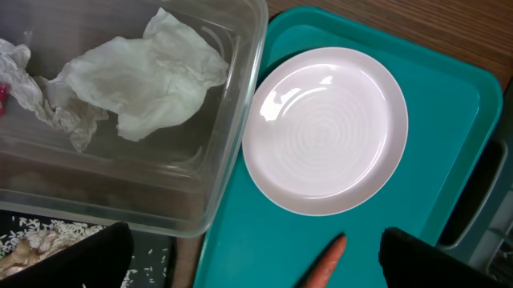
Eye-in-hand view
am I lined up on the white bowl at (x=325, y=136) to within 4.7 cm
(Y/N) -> N
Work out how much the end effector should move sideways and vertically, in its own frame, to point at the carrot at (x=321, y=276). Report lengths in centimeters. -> It's 8.1 cm right and 22.1 cm down in the gripper's frame.
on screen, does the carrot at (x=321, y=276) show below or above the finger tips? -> In the photo, the carrot at (x=321, y=276) is below the finger tips.
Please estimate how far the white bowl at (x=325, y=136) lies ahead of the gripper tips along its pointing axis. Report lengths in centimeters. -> 20.2 cm.
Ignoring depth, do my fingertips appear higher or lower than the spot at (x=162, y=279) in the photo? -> In the photo, the fingertips appear higher than the spot at (x=162, y=279).
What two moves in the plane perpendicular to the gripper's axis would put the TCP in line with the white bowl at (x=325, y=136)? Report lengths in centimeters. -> Go 7.7 cm right and 5.1 cm down.
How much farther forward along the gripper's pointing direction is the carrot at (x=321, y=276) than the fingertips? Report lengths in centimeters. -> The carrot at (x=321, y=276): 15.0 cm.
